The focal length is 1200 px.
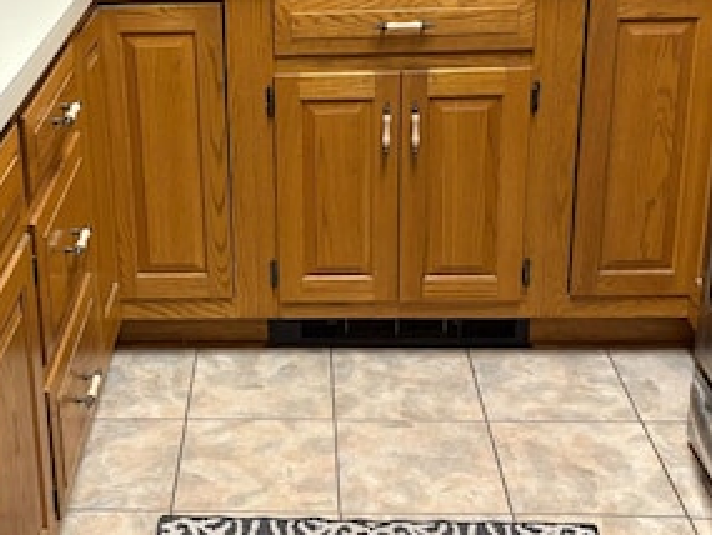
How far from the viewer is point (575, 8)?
2.35 meters

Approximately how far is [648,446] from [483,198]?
57 centimetres

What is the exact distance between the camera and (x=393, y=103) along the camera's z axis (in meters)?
2.41

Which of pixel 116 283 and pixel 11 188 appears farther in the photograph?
pixel 116 283

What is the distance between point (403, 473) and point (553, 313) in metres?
0.56

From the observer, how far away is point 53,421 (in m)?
1.86

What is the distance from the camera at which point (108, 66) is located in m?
2.34

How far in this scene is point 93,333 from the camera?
225 cm

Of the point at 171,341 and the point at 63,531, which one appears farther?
the point at 171,341

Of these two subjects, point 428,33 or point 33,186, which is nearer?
point 33,186

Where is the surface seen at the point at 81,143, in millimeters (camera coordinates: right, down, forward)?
(-502, -224, 2142)

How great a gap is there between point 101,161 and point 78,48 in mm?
314

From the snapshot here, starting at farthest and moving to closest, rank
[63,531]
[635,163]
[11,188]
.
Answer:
[635,163] → [63,531] → [11,188]

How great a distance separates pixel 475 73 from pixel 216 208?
60 cm

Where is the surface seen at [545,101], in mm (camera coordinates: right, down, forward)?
(376, -334, 2428)

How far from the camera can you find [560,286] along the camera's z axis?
2.62 metres

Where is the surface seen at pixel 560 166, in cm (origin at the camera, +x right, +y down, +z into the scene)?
(41, -21, 250)

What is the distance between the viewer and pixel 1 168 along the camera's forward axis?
1528mm

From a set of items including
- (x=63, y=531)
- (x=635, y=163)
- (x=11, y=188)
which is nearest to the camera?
(x=11, y=188)

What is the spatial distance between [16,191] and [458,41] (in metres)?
1.06

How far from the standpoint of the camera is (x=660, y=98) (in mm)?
2432

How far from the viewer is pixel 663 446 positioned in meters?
2.41

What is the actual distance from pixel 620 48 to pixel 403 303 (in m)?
0.70
